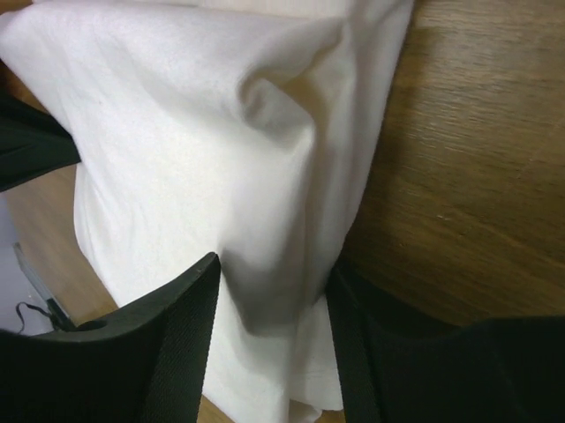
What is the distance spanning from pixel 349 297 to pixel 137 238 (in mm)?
149

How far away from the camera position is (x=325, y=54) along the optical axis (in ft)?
0.31

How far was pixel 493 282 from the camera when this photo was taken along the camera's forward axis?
0.11 m

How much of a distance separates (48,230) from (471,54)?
22.34 inches

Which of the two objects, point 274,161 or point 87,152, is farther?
point 87,152

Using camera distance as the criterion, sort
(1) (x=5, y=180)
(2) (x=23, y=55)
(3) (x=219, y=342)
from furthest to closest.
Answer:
(1) (x=5, y=180)
(2) (x=23, y=55)
(3) (x=219, y=342)

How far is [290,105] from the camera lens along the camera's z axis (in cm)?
9.5

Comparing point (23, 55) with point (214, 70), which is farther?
point (23, 55)

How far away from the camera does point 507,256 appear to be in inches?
4.09

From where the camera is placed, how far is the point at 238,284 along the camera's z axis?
134 mm

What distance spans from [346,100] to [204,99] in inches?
1.68

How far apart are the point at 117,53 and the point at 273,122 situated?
8.6cm

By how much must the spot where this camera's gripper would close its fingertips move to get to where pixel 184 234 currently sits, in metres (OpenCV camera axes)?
(-0.042, -0.009, 0.016)

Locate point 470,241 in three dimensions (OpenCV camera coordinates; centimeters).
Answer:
(5.9, 0.9, 11.0)

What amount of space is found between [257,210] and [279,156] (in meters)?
0.02

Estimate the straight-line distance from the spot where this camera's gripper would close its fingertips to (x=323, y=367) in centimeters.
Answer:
5.5

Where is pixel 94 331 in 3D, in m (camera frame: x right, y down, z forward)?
(-0.038, 0.024, 0.068)

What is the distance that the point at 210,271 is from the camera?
0.12 m

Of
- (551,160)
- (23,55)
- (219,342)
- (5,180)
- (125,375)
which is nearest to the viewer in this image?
(125,375)

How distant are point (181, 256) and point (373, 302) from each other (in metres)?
0.11

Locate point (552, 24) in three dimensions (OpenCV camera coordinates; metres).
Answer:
(0.063, -0.045, 0.081)

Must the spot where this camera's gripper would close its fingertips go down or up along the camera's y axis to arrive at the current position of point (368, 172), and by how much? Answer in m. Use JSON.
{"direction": "up", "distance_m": 0.035}

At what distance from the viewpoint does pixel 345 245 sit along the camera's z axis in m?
0.14

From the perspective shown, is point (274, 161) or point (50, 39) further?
point (50, 39)

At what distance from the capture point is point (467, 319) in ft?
0.39

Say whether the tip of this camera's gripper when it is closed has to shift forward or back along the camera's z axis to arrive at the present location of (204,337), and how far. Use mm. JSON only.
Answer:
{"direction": "back", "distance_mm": 34}

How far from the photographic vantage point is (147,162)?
0.547 ft
